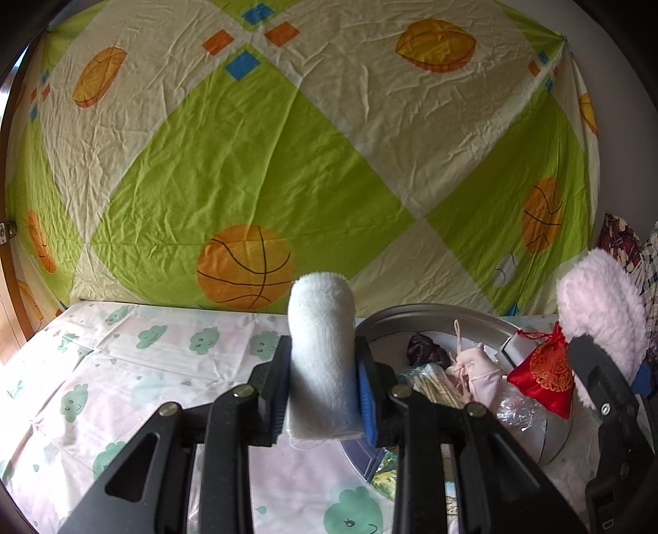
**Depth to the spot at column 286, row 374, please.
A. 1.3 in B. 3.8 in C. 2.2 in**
B

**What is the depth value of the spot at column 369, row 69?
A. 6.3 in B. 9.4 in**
B

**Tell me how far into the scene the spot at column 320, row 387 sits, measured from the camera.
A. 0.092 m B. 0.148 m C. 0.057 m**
A

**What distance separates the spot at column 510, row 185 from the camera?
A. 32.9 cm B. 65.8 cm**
A

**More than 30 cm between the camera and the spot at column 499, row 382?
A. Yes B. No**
B

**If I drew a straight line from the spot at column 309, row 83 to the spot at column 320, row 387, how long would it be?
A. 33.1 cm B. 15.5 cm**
A

